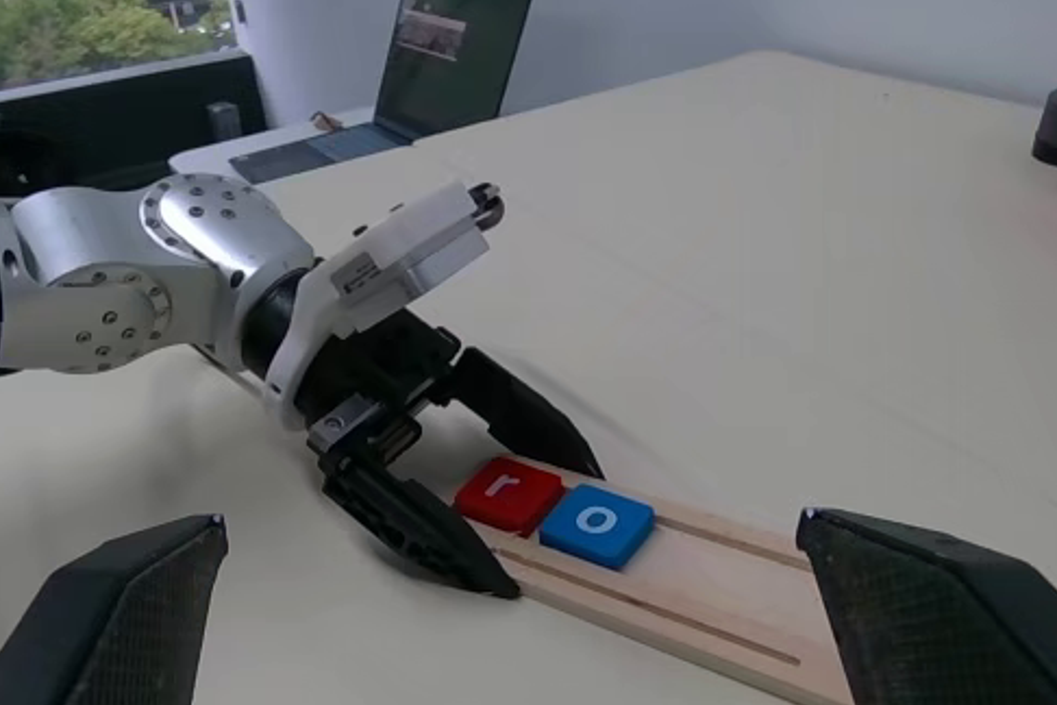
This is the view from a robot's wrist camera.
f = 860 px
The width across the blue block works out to 3 cm.
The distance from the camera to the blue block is 29 cm.
